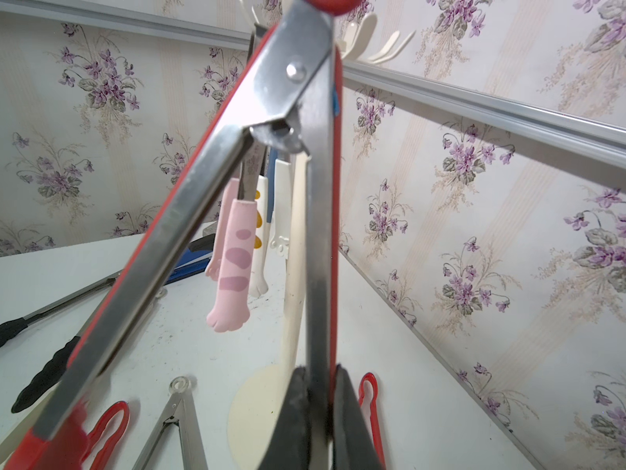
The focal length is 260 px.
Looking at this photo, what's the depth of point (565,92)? about 326 mm
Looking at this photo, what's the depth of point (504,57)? about 370 mm
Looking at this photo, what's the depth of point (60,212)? about 567 mm
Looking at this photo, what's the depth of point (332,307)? about 90 mm
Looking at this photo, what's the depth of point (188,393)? about 371 mm
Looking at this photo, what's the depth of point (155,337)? about 430 mm
